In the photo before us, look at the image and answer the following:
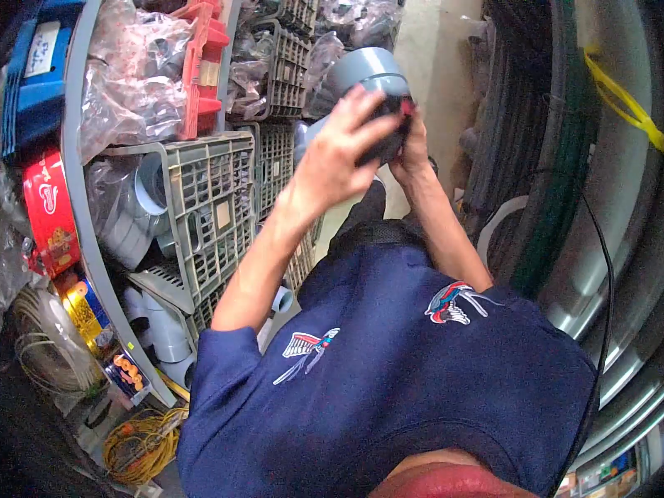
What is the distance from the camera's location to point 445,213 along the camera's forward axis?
0.366 meters

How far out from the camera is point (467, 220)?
91.4 cm

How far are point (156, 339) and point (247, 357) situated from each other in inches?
22.32

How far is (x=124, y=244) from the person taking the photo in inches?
19.89

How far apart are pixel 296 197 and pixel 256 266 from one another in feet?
0.348

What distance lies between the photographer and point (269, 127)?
79.7 cm

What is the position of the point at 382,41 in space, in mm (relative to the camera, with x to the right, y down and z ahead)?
(222, -984, 901)

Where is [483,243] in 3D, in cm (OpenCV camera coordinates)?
(57.3, -1.6, 85.1)

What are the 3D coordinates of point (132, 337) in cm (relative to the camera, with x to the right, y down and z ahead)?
(-49.5, 22.2, 46.1)

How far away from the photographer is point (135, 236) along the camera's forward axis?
0.519m

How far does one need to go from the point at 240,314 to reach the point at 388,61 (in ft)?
1.472

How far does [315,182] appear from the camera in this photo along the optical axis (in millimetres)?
298

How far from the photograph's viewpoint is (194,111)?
0.460m

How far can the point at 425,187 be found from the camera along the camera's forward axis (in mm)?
365

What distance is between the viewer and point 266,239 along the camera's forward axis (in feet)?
1.062

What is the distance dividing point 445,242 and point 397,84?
0.842 feet
